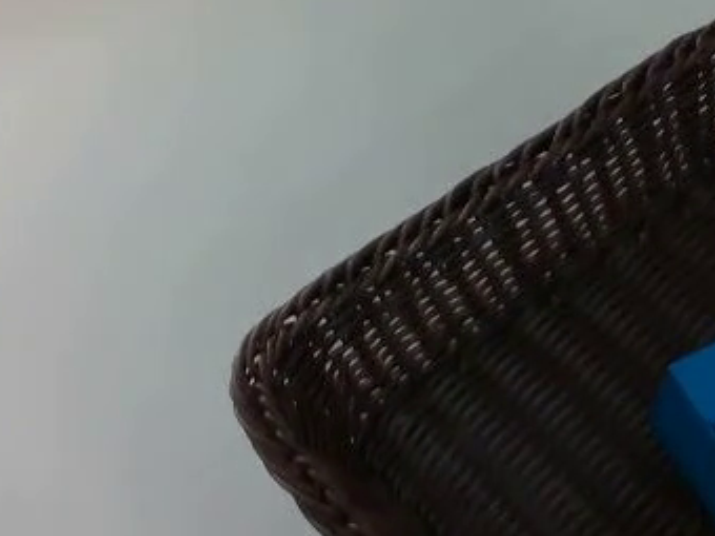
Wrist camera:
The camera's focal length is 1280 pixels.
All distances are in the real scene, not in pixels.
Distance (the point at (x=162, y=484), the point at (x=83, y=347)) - 8.0 centimetres
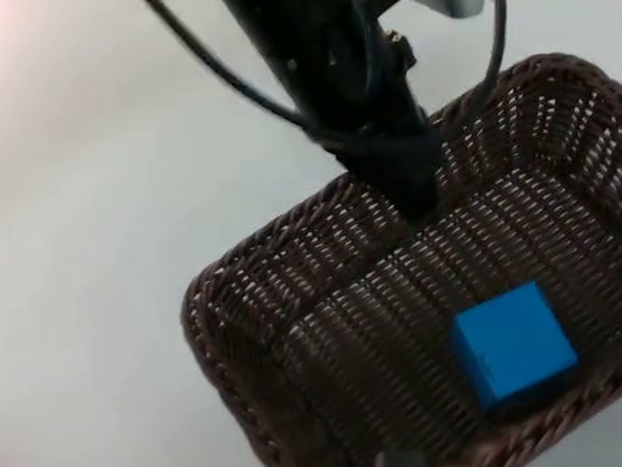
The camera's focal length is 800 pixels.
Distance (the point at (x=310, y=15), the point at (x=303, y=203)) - 12.8 centimetres
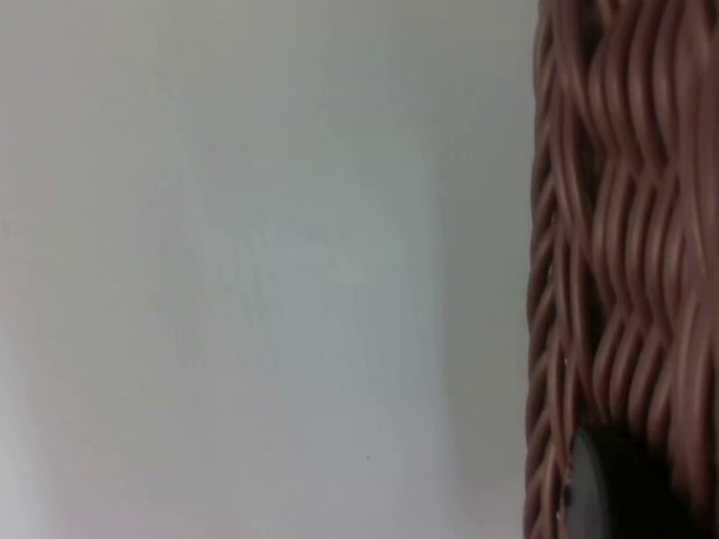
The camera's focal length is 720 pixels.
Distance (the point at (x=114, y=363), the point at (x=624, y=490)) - 15.8 centimetres
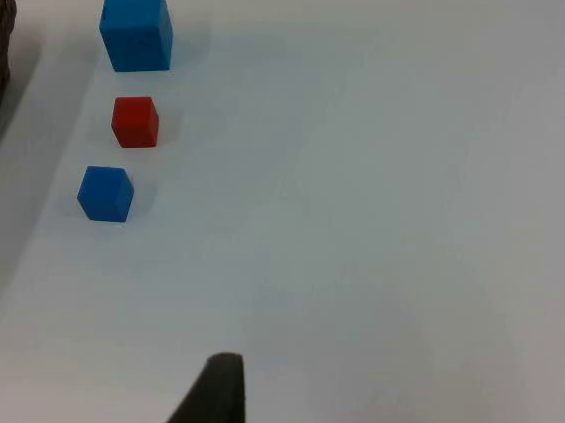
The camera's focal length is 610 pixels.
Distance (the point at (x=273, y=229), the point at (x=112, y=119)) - 15.7 centimetres
